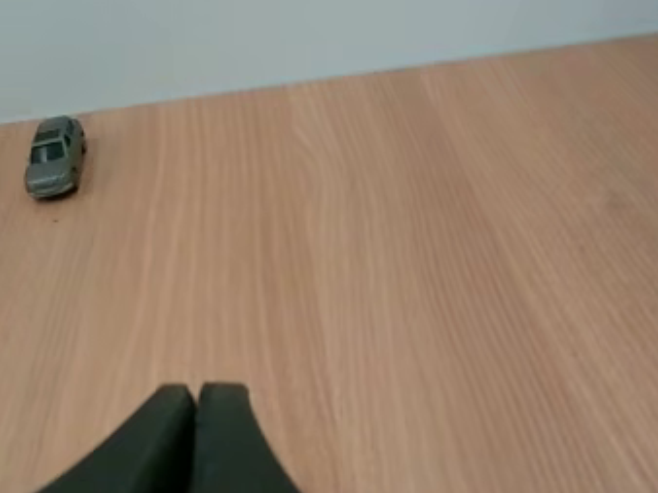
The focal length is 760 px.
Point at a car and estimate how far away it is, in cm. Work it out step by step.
Position in the image: (57, 151)
Edge pixels: (31, 153), (83, 164)
Size in the image = √((83 - 31)² + (164 - 153)²) = 53 px
Actual size ≈ 2.8 cm
Distance from the camera = focal length · actual size / size in the image = 760 · 2.8 / 53 = 40.2 cm
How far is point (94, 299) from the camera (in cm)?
33.6
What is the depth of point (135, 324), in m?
0.320
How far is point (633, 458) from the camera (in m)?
0.240
